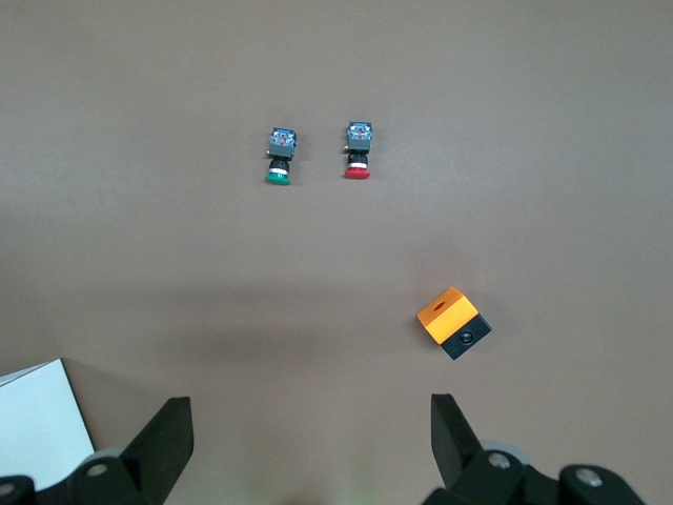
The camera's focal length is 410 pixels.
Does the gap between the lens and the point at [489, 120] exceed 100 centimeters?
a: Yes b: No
b: No
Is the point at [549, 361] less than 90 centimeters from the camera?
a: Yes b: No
a: Yes
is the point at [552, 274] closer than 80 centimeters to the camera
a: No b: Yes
b: Yes
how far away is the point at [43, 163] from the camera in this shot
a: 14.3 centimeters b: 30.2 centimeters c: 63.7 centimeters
c: 63.7 centimeters
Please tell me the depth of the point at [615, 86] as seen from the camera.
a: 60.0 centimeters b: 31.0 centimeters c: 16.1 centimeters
a: 60.0 centimeters
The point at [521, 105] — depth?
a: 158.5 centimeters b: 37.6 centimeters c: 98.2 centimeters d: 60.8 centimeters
d: 60.8 centimeters
